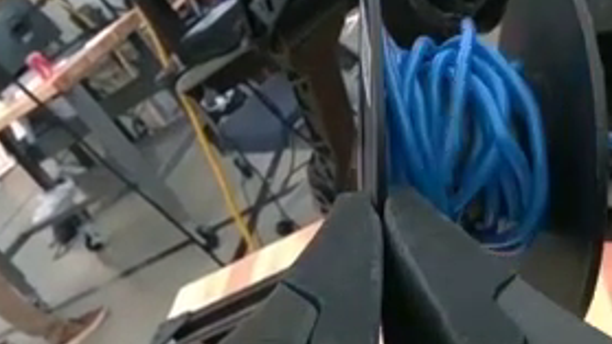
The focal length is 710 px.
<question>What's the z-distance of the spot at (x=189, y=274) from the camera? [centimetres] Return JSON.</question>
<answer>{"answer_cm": 310.3}</answer>
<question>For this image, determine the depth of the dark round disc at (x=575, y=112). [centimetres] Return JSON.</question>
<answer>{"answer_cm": 12.4}</answer>
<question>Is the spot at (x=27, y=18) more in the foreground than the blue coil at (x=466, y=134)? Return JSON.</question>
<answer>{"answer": false}</answer>
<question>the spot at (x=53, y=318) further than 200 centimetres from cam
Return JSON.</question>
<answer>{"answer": true}</answer>
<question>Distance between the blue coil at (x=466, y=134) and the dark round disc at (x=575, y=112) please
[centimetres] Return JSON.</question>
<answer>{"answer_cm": 2.0}</answer>
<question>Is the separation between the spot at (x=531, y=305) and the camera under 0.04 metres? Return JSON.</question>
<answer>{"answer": false}</answer>
